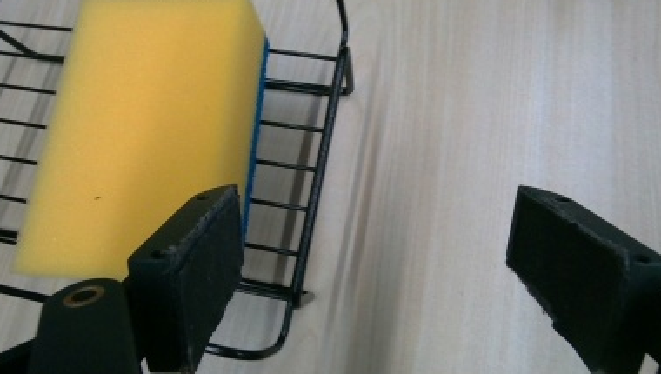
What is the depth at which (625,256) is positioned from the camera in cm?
6.3

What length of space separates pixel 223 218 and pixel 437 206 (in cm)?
12.3

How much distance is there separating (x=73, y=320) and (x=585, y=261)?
0.089 metres

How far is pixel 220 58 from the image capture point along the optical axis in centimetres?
14.0

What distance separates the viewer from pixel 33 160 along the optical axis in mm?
213

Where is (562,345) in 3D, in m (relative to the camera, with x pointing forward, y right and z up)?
(0.161, 0.102, -0.069)

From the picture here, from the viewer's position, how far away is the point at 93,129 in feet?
0.459

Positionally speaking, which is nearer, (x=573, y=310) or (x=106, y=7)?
(x=573, y=310)

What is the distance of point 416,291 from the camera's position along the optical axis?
0.568 feet

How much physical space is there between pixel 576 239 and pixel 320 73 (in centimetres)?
16.0

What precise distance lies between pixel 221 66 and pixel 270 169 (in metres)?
0.067

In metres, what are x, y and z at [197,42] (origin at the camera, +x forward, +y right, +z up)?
(0.142, -0.050, 0.054)

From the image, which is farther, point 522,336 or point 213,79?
point 522,336

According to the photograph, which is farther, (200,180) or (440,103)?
(440,103)

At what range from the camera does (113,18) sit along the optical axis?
0.149 metres

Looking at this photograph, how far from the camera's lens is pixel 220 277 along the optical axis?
83 mm

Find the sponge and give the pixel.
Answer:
(143,124)

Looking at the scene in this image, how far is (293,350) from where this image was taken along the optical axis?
17.3cm
